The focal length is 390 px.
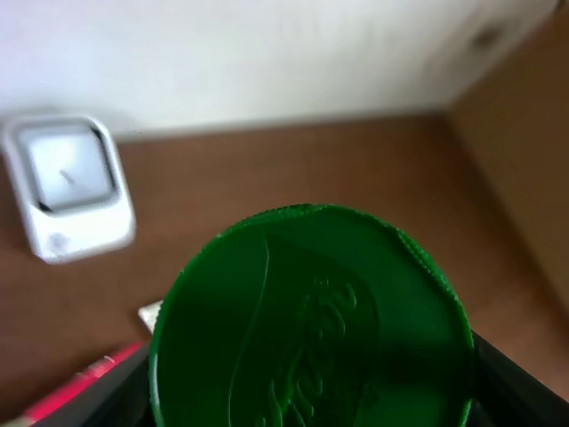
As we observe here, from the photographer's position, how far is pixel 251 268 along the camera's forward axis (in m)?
0.086

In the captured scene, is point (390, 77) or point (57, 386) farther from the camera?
point (390, 77)

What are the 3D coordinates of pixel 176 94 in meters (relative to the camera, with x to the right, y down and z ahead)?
(-0.133, -0.147, 0.489)

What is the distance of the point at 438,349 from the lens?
0.266ft

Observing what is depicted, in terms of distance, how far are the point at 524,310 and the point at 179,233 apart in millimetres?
646

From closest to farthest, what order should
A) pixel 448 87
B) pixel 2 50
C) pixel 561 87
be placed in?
1. pixel 2 50
2. pixel 561 87
3. pixel 448 87

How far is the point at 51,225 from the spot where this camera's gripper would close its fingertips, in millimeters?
360

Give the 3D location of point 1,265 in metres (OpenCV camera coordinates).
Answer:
(-0.277, 0.051, 0.400)

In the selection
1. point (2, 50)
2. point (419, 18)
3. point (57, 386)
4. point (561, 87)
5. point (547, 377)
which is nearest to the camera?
point (2, 50)

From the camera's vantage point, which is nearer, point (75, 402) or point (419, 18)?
point (75, 402)

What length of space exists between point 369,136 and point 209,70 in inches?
14.15

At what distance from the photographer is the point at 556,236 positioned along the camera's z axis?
2.465 ft

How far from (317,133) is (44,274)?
0.445 metres

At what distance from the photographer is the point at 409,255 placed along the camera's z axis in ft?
0.284

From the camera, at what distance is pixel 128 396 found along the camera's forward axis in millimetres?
82

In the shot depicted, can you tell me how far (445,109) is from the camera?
896 mm

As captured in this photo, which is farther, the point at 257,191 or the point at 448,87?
the point at 448,87

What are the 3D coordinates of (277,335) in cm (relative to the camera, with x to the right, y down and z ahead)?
(-0.1, 2.6, 8.3)

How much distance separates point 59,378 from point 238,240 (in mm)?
383

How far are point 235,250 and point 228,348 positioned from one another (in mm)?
21

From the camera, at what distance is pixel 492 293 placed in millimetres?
681

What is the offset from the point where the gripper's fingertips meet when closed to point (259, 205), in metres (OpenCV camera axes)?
(-0.042, -0.045, 0.460)

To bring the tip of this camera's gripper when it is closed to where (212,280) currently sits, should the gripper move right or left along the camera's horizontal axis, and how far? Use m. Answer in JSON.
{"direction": "left", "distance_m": 0.023}

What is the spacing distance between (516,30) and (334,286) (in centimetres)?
81.2

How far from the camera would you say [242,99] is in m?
0.551

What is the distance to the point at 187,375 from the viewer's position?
3.13 inches

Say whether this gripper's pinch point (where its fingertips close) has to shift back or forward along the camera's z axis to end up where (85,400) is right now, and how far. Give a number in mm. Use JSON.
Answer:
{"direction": "back", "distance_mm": 24}
